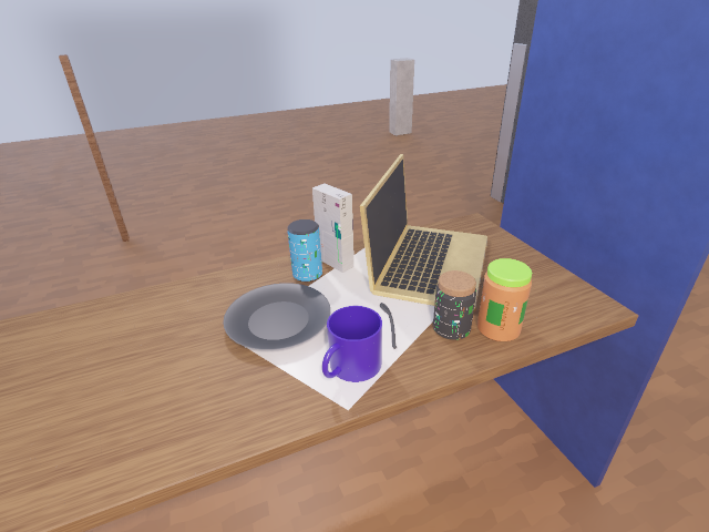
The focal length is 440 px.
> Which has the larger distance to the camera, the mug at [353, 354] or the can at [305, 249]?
the can
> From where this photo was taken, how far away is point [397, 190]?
about 39.9in
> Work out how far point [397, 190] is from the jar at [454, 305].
about 14.7in
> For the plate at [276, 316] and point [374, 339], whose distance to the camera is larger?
the plate at [276, 316]
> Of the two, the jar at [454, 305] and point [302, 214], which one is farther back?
point [302, 214]
